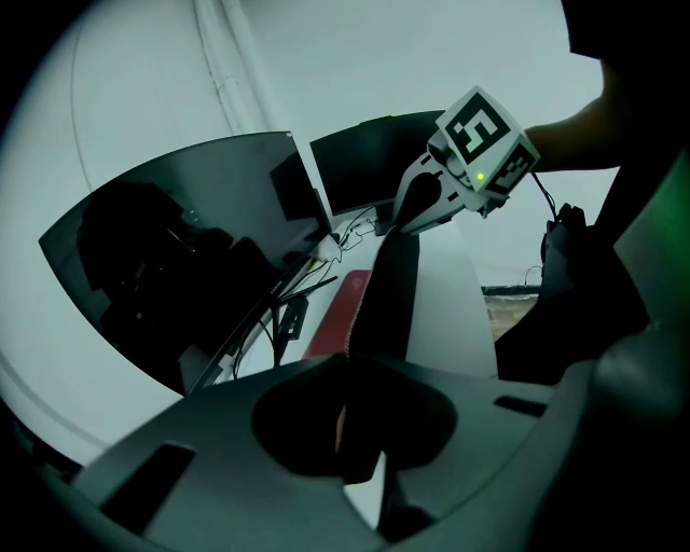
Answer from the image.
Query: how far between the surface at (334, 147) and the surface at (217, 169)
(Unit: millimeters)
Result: The surface at (334, 147) and the surface at (217, 169) sit about 460 mm from each other.
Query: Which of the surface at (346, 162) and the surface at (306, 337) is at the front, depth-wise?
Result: Comparing the surface at (346, 162) with the surface at (306, 337), the nearer to the camera is the surface at (306, 337).
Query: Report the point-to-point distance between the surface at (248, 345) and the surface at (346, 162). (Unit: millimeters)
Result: A straight line from the surface at (248, 345) to the surface at (346, 162) would be 711 mm long.
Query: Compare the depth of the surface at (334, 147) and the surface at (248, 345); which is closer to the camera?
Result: When the surface at (334, 147) and the surface at (248, 345) are compared by distance to the camera, the closer is the surface at (248, 345).
